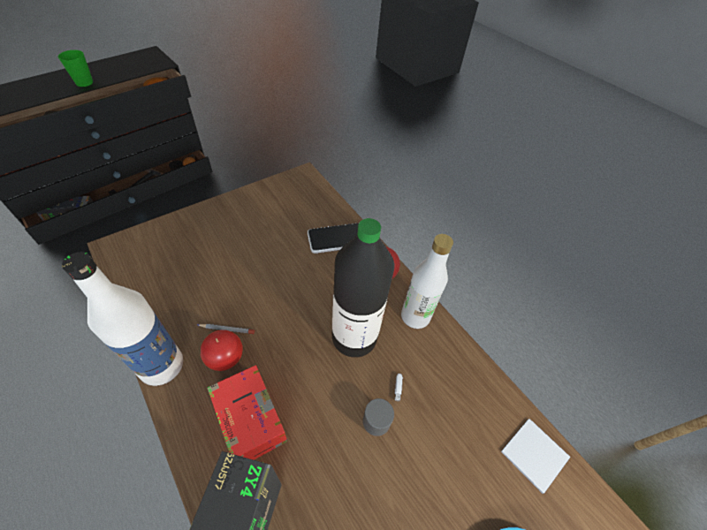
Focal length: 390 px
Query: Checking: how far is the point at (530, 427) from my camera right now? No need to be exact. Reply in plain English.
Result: The point at (530, 427) sits about 67 cm away.
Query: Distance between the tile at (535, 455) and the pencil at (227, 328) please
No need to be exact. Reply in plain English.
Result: Straight line: 58 cm.
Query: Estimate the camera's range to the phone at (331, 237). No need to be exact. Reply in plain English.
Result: I'd say 89 cm.
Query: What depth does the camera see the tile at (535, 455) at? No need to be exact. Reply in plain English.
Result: I'd estimate 64 cm.
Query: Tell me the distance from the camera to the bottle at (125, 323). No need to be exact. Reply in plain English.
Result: Looks like 53 cm.
